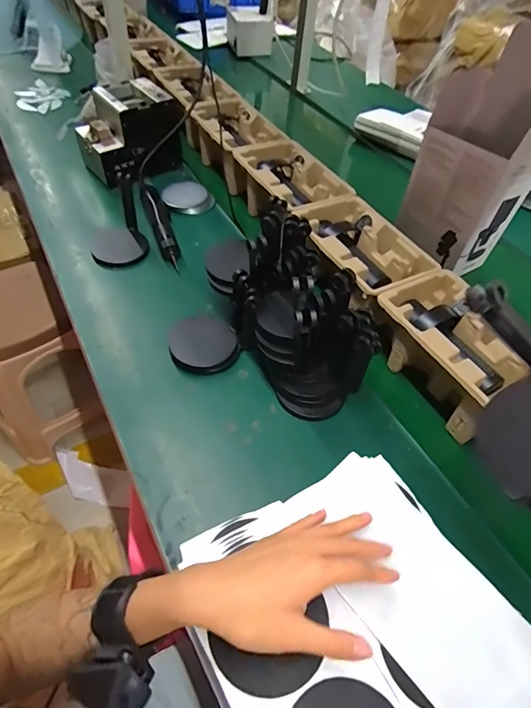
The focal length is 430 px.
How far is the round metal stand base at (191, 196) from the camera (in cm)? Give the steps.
Edge pixels: (162, 201), (211, 195)
Physical size across the view ~ 10.3 cm
Size in pixels = sqrt((211 - 162)**2 + (201 - 195)**2) = 49 px
Distance from the camera = focal length * physical size / size in pixels = 430 * 10.3 / 49 = 90.4 cm
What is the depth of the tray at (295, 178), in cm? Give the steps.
Edge pixels: (248, 211), (350, 186)
Physical size across the view ~ 20.9 cm
Size in pixels = sqrt((350 - 248)**2 + (211 - 186)**2) = 105 px
Distance from the camera = focal length * physical size / size in pixels = 430 * 20.9 / 105 = 85.6 cm
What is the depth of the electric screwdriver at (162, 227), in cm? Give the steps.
Edge pixels: (144, 182), (178, 271)
Physical size across the view ~ 18.2 cm
Size in pixels = sqrt((178 - 144)**2 + (271 - 182)**2) = 95 px
Distance from the camera = focal length * physical size / size in pixels = 430 * 18.2 / 95 = 82.4 cm
